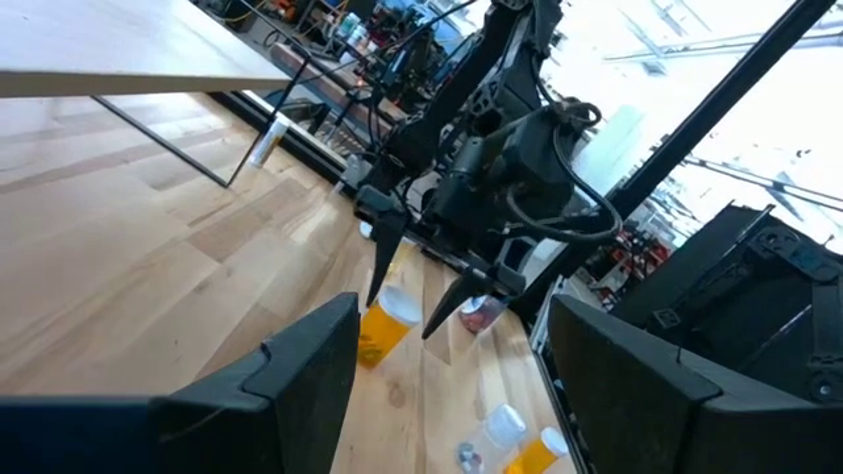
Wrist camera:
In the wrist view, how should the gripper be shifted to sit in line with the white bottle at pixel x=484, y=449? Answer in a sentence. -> 4.2 centimetres to the right and 24.5 centimetres down should do it.
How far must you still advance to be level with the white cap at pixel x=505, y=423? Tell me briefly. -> Approximately 19.2 centimetres.
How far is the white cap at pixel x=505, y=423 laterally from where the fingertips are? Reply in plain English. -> For the white cap at pixel x=505, y=423: 5.8 centimetres to the right.
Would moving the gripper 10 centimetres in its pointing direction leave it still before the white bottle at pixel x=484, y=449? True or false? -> True.
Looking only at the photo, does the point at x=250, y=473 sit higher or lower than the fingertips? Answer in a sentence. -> The point at x=250, y=473 is lower in the photo.
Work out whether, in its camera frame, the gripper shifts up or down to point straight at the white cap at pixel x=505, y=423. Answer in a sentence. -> It has to go down to point at the white cap at pixel x=505, y=423.
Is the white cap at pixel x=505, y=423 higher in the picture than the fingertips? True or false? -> False.
